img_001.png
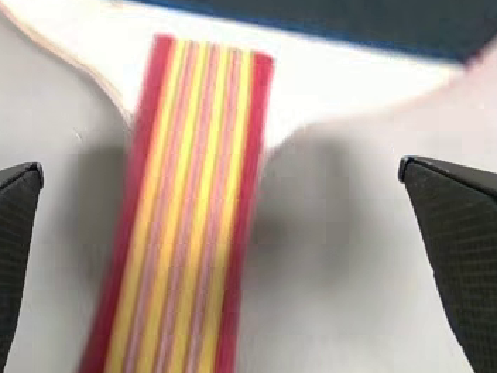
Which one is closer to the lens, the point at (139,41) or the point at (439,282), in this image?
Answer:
the point at (439,282)
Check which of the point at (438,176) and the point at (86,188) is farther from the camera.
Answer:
the point at (86,188)
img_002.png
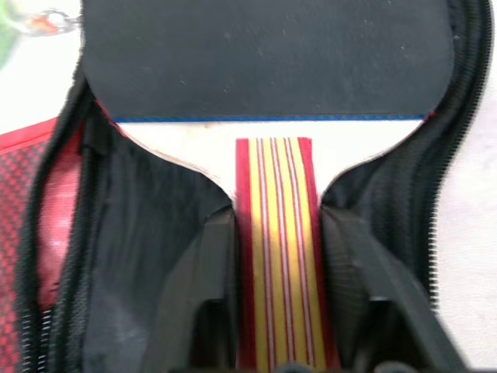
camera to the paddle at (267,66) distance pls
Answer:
approximately 11.5 cm
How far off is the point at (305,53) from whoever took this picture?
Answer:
approximately 11.6 cm
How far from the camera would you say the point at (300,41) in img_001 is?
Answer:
approximately 13.5 cm
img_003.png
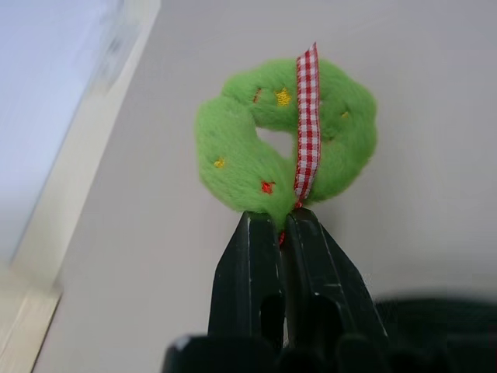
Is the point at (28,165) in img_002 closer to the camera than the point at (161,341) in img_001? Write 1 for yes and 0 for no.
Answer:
0
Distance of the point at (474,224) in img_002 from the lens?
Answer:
approximately 11.3 cm
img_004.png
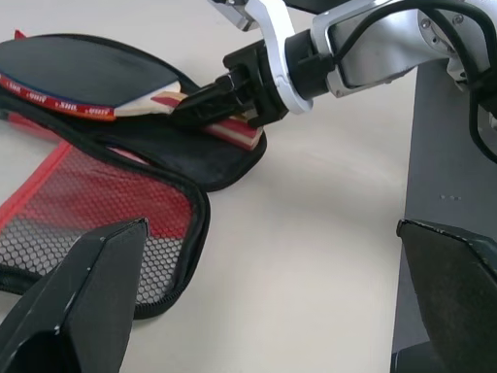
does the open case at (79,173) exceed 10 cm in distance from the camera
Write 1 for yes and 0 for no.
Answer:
1
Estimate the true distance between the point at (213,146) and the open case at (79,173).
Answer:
approximately 10.7 cm
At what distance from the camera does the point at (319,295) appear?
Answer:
approximately 23.6 cm
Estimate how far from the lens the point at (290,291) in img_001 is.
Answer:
approximately 12.2 cm
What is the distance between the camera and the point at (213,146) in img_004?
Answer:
approximately 31.9 cm
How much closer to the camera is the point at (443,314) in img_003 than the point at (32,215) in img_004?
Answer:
12.3 cm
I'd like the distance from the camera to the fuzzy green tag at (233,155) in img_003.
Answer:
approximately 9.7 cm
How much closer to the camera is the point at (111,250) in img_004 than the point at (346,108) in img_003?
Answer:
2.4 cm
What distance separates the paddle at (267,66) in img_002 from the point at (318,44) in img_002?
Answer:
approximately 2.2 cm
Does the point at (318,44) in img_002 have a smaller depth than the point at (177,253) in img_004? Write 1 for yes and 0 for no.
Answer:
1
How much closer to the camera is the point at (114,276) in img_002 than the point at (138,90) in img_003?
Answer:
31.1 cm
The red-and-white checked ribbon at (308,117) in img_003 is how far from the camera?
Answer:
approximately 9.8 cm
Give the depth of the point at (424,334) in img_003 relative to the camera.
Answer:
approximately 10.4 cm
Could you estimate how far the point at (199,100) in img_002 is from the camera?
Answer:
approximately 11.2 cm
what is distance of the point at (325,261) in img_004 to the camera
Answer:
approximately 25.7 cm
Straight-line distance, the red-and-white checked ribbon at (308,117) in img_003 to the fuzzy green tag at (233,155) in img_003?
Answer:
approximately 2.7 cm
